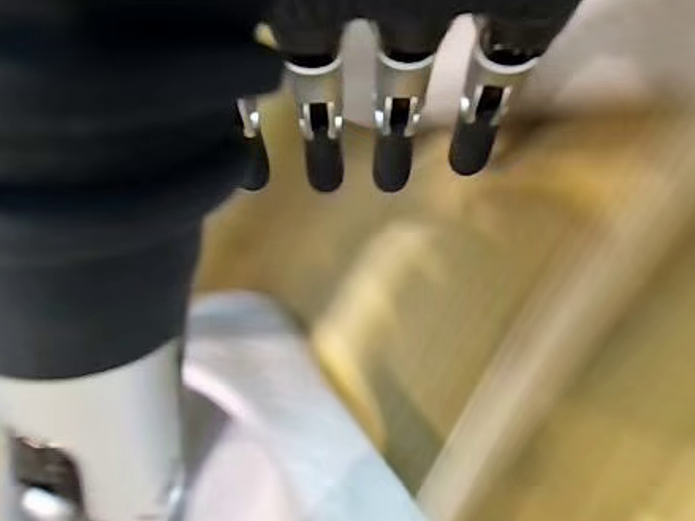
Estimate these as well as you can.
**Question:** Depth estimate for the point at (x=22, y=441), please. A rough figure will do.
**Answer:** It's 7 cm away.

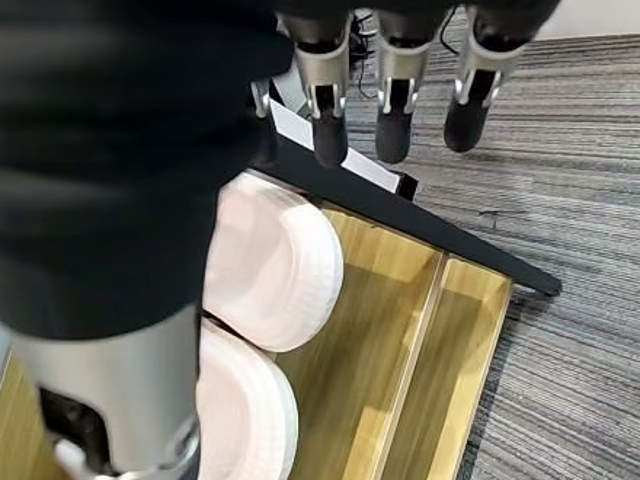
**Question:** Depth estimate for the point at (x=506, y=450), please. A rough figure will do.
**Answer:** It's 60 cm away.

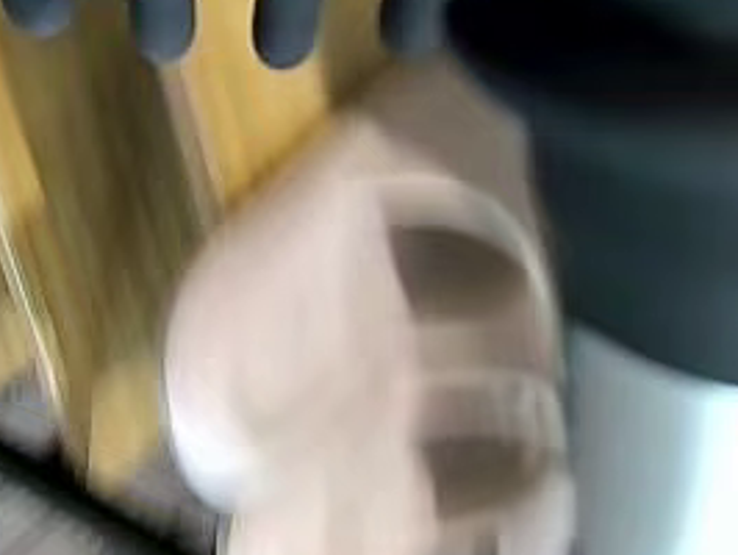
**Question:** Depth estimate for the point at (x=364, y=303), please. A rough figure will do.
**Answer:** It's 38 cm away.

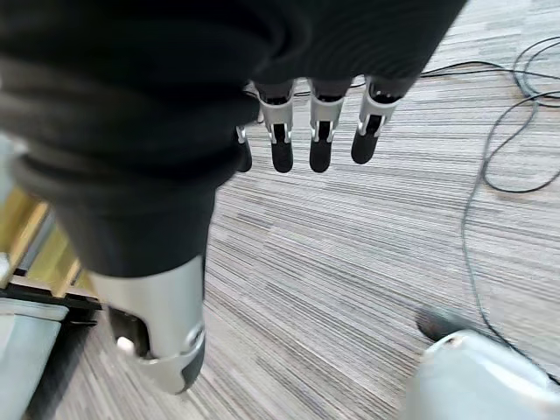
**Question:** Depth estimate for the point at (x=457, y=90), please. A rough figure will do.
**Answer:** It's 72 cm away.

